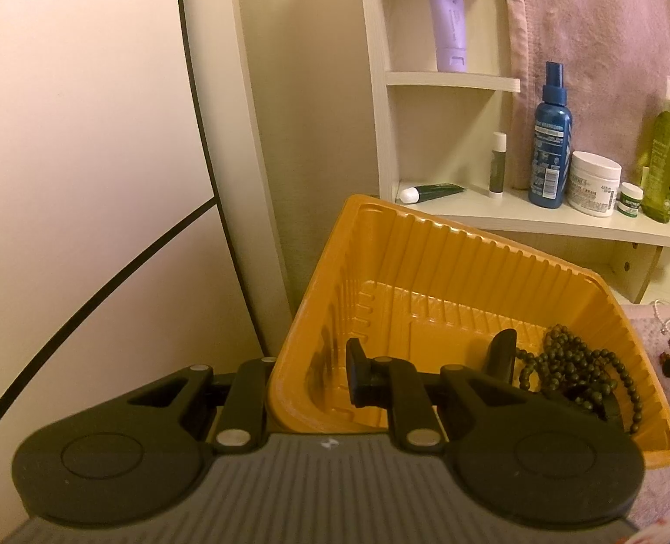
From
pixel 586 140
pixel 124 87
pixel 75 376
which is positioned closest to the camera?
pixel 75 376

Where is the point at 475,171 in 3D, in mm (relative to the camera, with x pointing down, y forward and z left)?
(-116, 341, -164)

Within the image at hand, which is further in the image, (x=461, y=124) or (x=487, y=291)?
(x=461, y=124)

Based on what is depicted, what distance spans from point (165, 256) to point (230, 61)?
0.742ft

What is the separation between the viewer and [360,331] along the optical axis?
21.8 centimetres

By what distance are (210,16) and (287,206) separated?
0.273 metres

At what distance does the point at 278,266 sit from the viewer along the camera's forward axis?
0.438m

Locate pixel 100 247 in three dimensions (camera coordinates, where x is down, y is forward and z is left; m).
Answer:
(-0.020, 0.223, 0.198)

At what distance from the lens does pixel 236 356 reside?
1.474 feet

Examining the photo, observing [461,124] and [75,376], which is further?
[461,124]

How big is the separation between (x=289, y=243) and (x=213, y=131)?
0.195 meters

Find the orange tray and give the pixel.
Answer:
[425,252]

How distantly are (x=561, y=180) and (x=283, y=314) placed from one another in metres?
0.415

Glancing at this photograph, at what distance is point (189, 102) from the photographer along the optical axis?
306 millimetres

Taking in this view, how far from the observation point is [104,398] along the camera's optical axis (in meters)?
0.221

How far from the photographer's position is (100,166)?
0.211 m

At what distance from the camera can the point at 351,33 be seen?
293 mm

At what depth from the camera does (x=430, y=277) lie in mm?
253
